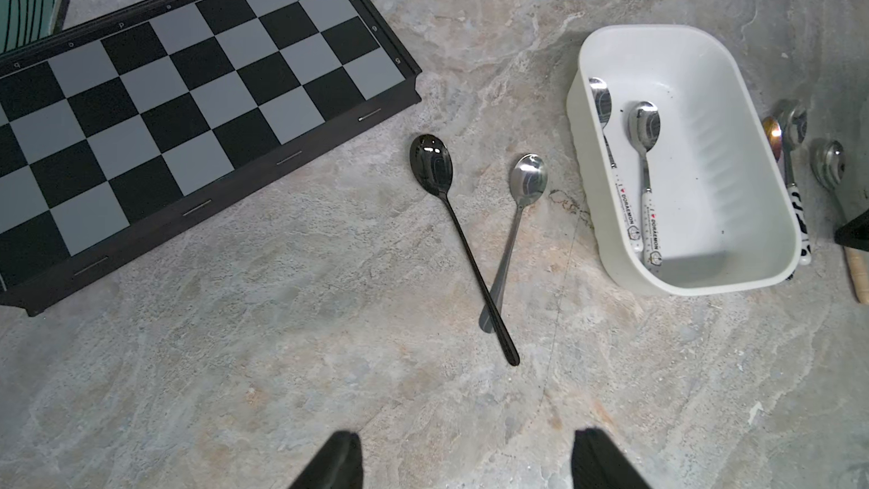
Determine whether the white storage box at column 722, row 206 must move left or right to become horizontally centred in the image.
left
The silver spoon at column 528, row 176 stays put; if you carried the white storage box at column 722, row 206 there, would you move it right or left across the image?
left
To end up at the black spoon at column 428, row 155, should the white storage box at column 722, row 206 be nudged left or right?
left
